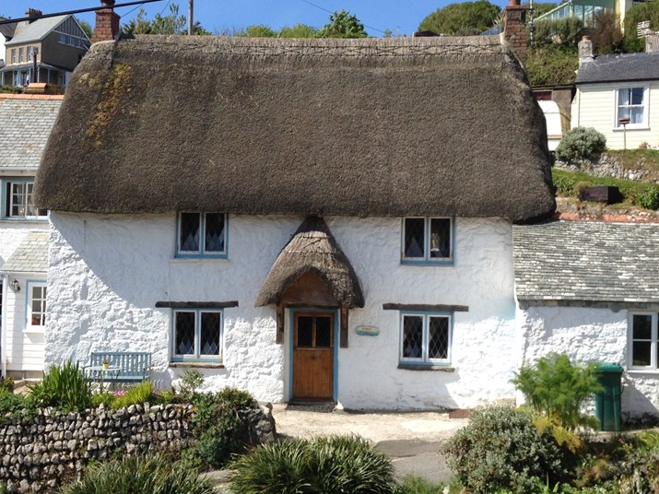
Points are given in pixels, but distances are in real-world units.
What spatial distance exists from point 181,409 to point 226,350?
3328 mm

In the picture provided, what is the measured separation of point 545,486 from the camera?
10376mm

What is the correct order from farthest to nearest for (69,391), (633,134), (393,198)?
1. (633,134)
2. (393,198)
3. (69,391)

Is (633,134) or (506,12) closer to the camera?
(506,12)

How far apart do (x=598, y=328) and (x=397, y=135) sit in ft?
19.5

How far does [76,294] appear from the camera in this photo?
16.5 m

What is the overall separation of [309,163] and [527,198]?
4725 millimetres

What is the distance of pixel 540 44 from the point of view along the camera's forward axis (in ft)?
144

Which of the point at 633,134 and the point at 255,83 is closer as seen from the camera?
the point at 255,83

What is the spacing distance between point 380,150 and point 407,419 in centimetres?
580

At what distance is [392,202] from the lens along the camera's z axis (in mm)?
15711

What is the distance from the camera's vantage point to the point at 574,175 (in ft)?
78.4

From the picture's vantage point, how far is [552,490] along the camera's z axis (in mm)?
10507

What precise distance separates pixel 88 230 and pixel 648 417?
40.1 feet

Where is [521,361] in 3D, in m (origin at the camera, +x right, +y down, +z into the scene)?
(3.75, 2.24, 14.48)

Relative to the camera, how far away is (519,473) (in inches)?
414

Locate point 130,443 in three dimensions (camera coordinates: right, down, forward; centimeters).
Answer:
(-343, 340, 1288)

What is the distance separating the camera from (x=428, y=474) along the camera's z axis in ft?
38.8

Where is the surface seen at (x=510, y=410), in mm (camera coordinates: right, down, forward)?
(2774, 2512, 11387)

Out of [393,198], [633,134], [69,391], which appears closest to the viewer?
[69,391]

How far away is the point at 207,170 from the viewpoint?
1624 centimetres

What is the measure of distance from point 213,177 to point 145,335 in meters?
3.77
